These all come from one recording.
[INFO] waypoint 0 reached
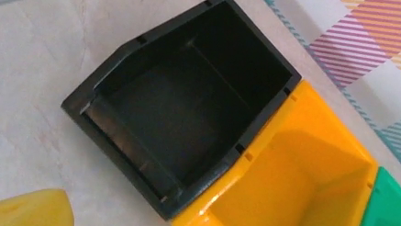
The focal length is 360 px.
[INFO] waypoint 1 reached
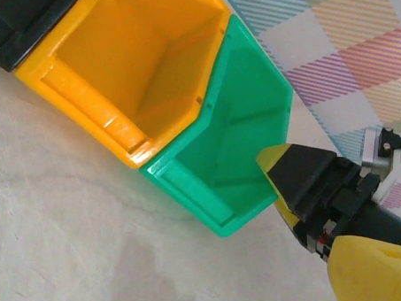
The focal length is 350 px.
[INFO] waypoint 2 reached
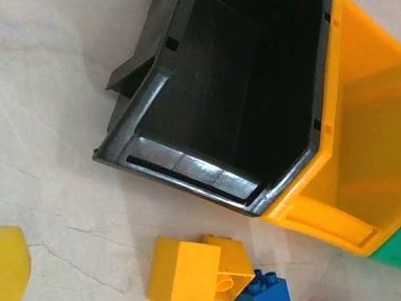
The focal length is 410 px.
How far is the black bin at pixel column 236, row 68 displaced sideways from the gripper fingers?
It comes to 0.005 m right.
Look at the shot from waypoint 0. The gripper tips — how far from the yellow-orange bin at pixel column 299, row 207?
Roughly 0.316 m.
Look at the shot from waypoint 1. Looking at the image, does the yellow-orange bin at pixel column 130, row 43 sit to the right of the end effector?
No
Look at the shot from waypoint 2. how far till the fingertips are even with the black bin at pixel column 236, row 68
Around 0.250 m to go.
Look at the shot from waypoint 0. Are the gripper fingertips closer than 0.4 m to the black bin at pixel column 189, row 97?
Yes
